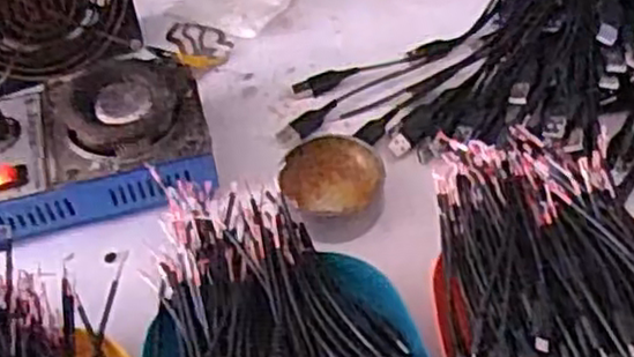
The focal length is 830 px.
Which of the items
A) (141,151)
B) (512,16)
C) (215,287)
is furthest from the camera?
(512,16)

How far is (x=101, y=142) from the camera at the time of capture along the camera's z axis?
1.608 ft

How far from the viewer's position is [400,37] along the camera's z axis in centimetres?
61.5

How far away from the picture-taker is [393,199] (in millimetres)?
516

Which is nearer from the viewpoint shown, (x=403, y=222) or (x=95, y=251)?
(x=95, y=251)

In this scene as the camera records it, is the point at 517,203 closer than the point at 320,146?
Yes

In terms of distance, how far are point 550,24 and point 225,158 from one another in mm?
236

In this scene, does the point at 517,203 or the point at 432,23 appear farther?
the point at 432,23

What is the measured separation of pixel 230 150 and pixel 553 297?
23.4 centimetres

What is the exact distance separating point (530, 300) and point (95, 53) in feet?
1.17

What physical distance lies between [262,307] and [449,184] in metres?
0.12

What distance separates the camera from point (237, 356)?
15.45 inches

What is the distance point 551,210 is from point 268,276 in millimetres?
152

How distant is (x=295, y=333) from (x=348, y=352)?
0.03 meters

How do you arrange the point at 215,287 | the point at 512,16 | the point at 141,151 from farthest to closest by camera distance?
1. the point at 512,16
2. the point at 141,151
3. the point at 215,287

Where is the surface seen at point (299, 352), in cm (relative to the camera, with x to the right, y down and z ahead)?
(-0.8, 8.2, 39.1)

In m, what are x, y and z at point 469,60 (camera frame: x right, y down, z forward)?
(0.105, -0.081, 0.567)

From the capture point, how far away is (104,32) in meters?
0.60

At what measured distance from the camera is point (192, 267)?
1.398ft

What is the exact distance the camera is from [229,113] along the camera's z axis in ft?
1.86

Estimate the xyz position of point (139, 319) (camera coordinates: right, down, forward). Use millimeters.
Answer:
(-91, 72, 424)

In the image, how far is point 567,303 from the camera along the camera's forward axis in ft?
1.30

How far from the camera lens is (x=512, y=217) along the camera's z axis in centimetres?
43.5
